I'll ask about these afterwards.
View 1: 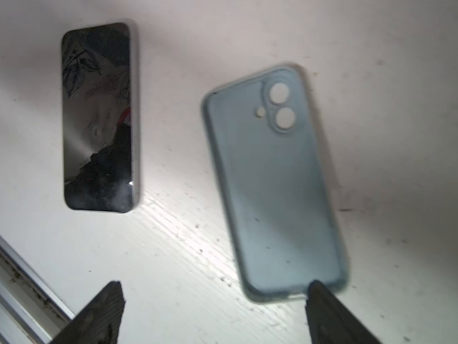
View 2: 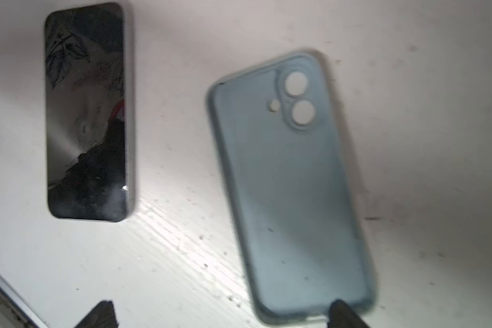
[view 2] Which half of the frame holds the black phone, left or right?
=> Left.
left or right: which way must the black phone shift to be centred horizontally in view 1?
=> Right.
